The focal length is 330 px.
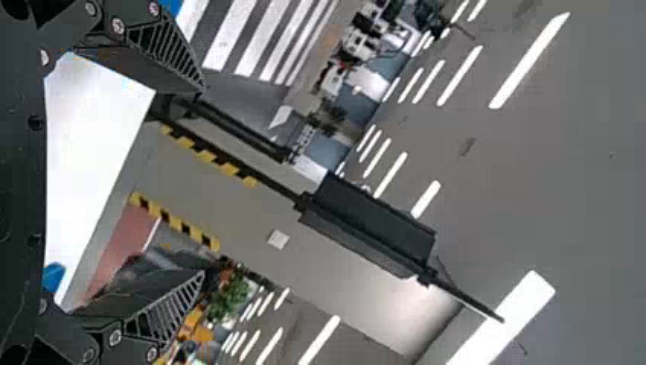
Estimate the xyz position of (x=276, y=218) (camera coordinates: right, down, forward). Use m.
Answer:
(-0.346, 0.276, 2.421)

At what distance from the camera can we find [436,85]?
6.821 metres

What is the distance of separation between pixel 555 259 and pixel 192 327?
6.705 m

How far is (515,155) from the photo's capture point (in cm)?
301.1

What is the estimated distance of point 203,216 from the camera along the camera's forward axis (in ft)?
8.020

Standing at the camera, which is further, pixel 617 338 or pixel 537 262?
pixel 537 262

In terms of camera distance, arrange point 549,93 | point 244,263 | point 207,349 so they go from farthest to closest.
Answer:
point 207,349 → point 549,93 → point 244,263

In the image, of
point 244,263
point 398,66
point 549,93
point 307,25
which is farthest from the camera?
point 398,66

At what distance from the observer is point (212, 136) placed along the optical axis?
2536mm

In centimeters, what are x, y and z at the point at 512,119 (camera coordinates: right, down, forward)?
(197.2, -64.2, 342.4)

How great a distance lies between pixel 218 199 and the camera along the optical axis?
94.89 inches

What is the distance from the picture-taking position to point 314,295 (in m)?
2.529

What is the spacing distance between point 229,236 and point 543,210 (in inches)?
90.02

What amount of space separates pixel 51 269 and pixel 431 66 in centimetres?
839.1

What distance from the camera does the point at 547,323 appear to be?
1840mm

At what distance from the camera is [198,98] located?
252.4 cm

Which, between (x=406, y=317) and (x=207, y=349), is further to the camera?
(x=207, y=349)

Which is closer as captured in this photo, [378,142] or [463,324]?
[463,324]

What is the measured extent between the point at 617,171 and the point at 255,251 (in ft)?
7.948

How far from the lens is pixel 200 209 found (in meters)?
2.432

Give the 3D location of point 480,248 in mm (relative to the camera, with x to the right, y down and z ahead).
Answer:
(1313, 571, 2751)

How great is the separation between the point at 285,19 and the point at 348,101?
19.843 ft

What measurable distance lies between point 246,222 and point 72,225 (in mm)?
1922
